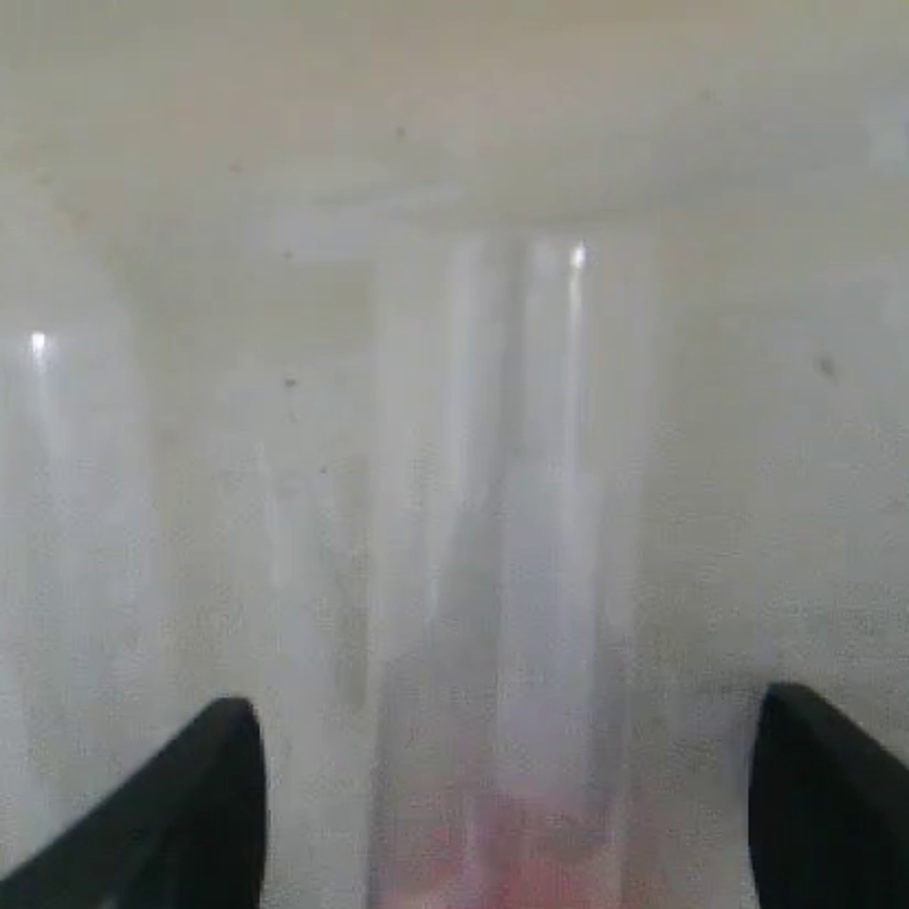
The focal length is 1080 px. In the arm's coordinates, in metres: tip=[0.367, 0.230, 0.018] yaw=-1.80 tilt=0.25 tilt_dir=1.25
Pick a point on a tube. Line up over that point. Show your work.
Tube: pixel (500, 553)
Where the gripper would land: (517, 733)
Gap right in the image ≈ -0.003 m
Gap up in the image ≈ 0.022 m
Image right, in the arm's axes = (cos(yaw), sin(yaw)) = (cos(-1.80), sin(-1.80)) = (-0.227, -0.974)
Image up, in the arm's axes = (-sin(yaw), cos(yaw)) = (0.974, -0.227)
Move = gap right × image right + gap up × image up = -0.003 × (-0.227, -0.974) + 0.022 × (0.974, -0.227) = (0.022, -0.002) m
Target = tip + move = (0.367, 0.230) + (0.022, -0.002) = (0.389, 0.228) m
Distance to move = √(0.022² + (-0.002)²) = 0.022 m
Already lined up (within 0.02 m)? 0.022 ≥ 0.02, so no
